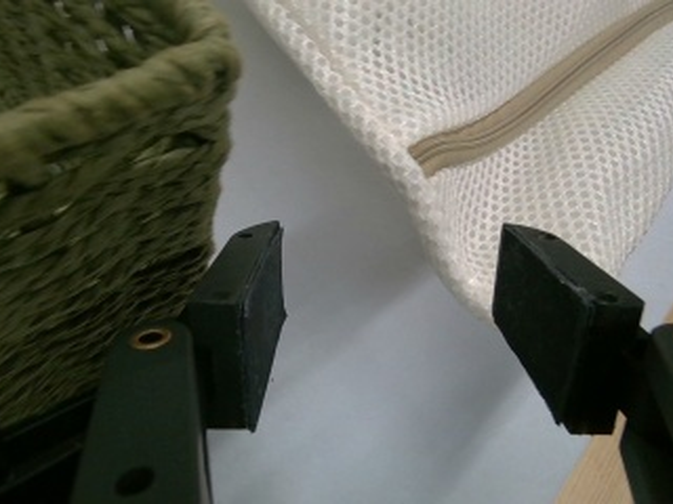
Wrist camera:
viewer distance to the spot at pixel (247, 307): 7.5 cm.
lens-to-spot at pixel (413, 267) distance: 20.1 cm.
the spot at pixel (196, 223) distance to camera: 9.6 cm.
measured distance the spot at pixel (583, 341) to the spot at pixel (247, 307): 5.4 cm.
